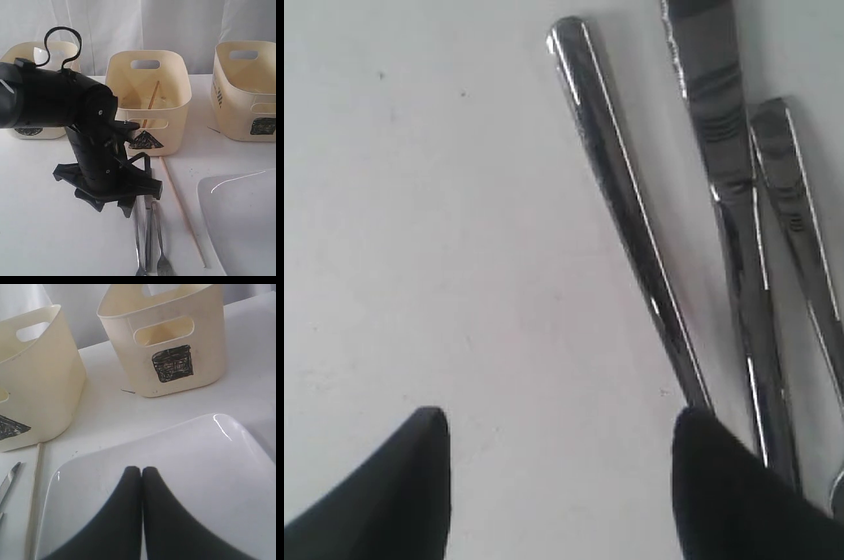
**Question:** Where do I need to move, side to side and up and down, to be pointing at the plain handle at pixel <627, 208> (inches)?
**Answer:** 0.6 right, 1.3 up

**Question:** Is the arm lined up on the fork at pixel <818, 297>, give or take 1 inch? (Y/N)
**Answer:** N

**Question:** distance from camera to the plain handle at pixel <627, 208> (inches)?
**Answer:** 6.3

**Question:** What's the forward offset of the fork at pixel <818, 297> from the fingertips along the tool axis (inches)?
**Answer:** 2.3

